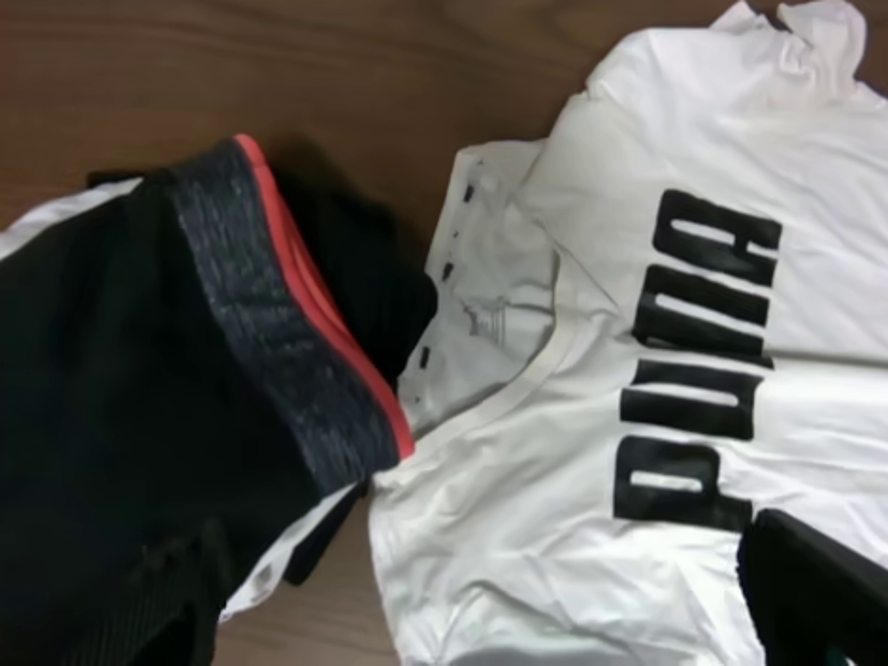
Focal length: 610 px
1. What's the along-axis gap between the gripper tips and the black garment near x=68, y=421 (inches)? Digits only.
5.4
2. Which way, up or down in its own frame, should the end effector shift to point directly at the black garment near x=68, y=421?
down
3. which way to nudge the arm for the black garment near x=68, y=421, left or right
left
